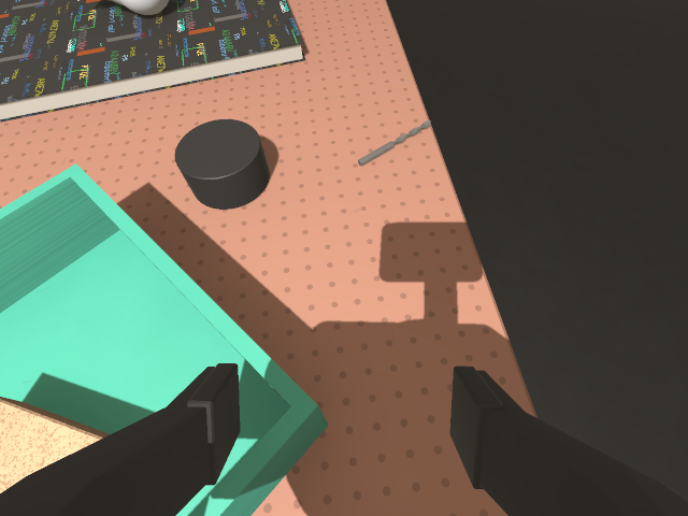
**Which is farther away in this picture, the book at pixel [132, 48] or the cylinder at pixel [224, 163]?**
book

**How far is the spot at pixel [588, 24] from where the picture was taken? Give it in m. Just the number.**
1.916

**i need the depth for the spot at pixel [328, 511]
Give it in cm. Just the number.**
14.1

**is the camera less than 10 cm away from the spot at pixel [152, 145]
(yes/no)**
no

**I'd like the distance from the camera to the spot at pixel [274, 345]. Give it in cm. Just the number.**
17.5

